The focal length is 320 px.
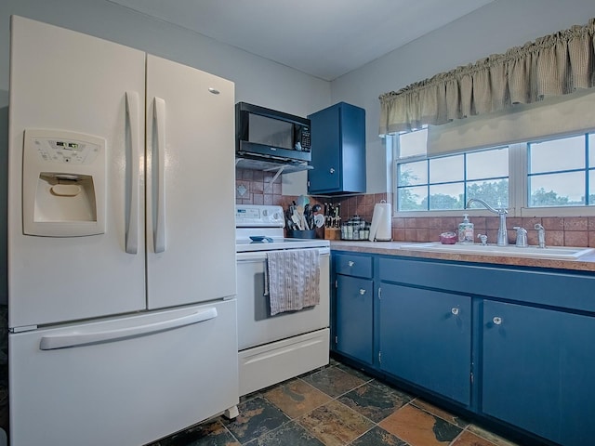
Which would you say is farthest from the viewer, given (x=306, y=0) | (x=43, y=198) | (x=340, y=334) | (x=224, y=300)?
(x=340, y=334)

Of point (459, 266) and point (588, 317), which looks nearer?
point (588, 317)

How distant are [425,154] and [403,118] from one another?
1.07 ft

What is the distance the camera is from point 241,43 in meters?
2.46

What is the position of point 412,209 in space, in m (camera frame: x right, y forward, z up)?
(0.93, 2.61, 0.11)

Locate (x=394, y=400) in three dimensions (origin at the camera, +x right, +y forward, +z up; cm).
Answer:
(57, 187, -104)

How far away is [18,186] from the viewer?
3.69 ft

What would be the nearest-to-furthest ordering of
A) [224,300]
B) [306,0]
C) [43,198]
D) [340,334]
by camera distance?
[43,198] → [224,300] → [306,0] → [340,334]

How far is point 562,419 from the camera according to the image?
52.7 inches

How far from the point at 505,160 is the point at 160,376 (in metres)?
2.34

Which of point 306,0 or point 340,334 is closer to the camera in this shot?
point 306,0

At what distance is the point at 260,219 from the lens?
8.05 ft

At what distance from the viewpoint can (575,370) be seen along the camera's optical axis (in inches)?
51.5

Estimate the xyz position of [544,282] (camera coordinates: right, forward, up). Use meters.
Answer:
(1.06, 1.38, -0.26)

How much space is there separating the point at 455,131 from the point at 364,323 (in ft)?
4.77

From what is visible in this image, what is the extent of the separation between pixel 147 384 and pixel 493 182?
2.31 metres

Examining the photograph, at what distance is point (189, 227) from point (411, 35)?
2160 millimetres

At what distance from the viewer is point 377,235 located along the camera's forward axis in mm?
2582

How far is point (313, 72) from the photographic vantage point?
9.68ft

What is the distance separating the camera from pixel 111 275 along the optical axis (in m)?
1.30

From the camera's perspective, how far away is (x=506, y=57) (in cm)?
190

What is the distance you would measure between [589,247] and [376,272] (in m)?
1.13

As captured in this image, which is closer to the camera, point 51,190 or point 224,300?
point 51,190
